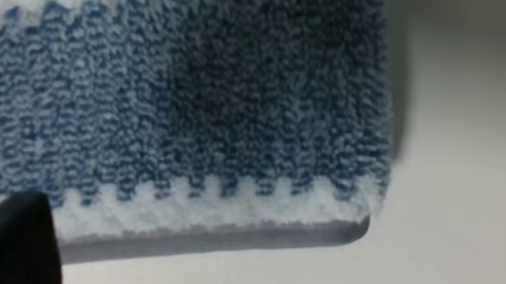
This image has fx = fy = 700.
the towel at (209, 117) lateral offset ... Left by 3 cm.
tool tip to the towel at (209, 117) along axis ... 4 cm.
